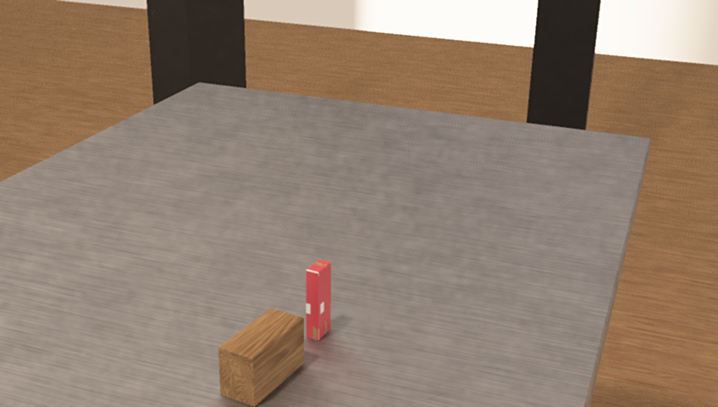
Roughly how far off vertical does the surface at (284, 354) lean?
0°.
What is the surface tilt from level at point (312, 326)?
90°.
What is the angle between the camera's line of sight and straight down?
67°.
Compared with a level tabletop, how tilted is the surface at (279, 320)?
0°.
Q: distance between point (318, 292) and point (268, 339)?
0.079 metres.
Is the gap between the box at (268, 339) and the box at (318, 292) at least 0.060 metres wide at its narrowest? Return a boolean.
False
